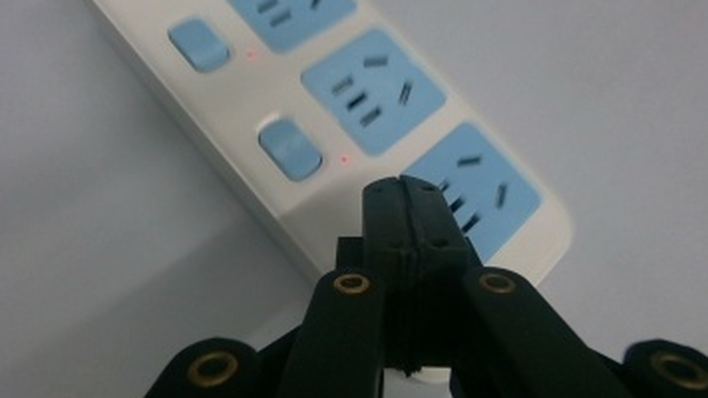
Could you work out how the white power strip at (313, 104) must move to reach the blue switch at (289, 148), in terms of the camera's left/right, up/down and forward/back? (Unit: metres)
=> 0.006 metres to the left, 0.013 metres down, 0.006 metres back
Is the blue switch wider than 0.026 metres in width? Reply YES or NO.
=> NO
